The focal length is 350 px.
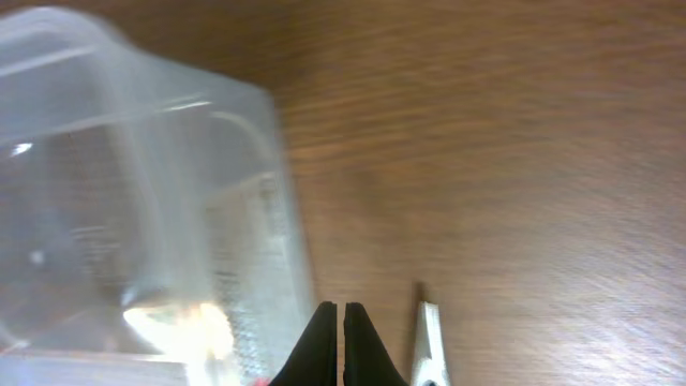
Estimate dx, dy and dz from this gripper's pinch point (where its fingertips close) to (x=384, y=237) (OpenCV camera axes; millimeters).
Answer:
(22, -12, 78)

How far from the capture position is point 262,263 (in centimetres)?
19.6

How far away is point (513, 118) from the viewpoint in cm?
14.6

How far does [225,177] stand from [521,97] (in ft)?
0.49

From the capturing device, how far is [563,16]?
0.13 metres

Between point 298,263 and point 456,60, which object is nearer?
point 456,60

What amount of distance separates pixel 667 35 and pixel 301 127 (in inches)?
5.82

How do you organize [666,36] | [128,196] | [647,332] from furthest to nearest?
[128,196], [647,332], [666,36]

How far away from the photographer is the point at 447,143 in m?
0.15

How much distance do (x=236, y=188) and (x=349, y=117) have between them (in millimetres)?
74

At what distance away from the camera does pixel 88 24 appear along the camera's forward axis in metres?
0.19

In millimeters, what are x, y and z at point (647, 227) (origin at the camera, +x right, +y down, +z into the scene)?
(126, 15, 141)

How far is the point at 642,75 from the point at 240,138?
0.17 metres

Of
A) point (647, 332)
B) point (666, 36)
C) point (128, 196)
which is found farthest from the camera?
point (128, 196)

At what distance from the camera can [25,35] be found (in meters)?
0.20

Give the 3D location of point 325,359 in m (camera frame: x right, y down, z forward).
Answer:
(-0.003, 0.031, 0.063)

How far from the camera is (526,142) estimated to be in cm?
14.7

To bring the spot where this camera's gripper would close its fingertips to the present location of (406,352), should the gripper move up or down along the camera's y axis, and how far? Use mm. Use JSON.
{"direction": "down", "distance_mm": 50}

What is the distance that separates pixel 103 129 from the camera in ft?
0.68

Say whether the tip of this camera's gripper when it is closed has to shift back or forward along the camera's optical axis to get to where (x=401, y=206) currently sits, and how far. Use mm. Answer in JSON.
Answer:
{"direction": "forward", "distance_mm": 72}

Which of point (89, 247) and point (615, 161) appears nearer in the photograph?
point (615, 161)

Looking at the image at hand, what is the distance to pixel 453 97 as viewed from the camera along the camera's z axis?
0.15 m

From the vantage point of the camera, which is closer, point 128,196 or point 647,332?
point 647,332

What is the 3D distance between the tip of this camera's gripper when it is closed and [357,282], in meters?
0.09

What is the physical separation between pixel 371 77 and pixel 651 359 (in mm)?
176

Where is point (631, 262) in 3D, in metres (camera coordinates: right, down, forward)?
(0.123, 0.030, 0.146)

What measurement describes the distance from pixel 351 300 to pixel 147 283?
13.5 centimetres
